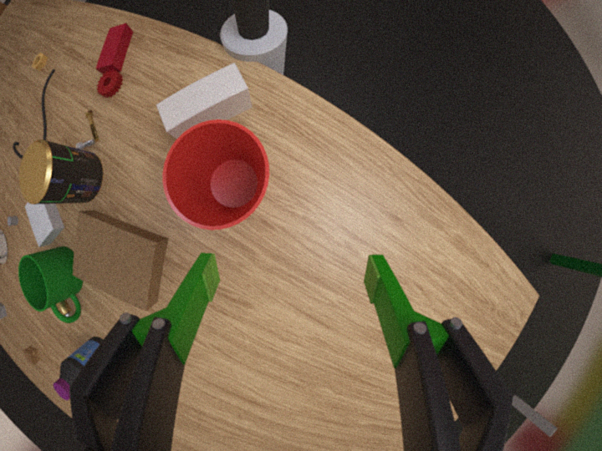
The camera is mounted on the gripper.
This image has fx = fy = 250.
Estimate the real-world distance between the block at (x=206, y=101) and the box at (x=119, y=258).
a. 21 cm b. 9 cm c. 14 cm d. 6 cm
a.
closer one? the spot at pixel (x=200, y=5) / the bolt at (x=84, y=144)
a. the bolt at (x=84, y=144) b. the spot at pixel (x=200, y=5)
a.
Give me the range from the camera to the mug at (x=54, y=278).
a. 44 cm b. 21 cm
b.
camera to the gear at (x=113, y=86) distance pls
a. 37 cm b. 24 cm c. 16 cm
b.
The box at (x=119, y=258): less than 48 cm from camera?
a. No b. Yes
b.
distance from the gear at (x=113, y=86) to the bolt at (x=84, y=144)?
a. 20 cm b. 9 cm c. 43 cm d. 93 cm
b.
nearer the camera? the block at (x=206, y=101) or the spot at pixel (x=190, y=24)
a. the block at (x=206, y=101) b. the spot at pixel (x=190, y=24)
a.
